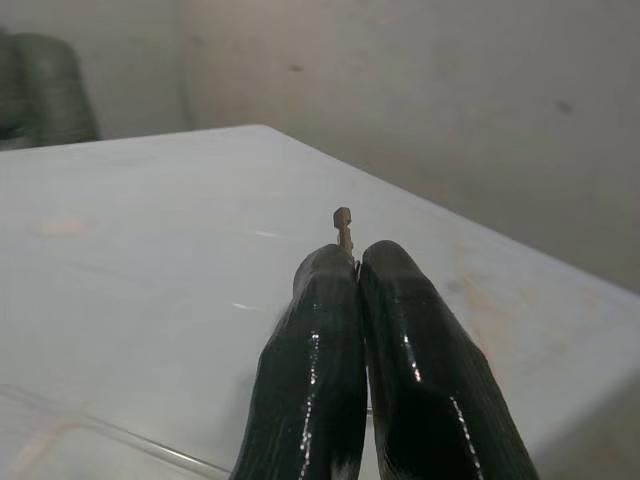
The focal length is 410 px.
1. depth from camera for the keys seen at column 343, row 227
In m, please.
0.141m
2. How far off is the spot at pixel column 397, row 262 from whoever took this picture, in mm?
81mm
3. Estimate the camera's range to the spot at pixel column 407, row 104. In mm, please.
775mm
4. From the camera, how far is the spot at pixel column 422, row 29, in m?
0.746m
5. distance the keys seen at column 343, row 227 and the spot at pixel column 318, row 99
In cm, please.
77.3cm
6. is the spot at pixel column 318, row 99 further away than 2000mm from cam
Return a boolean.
false
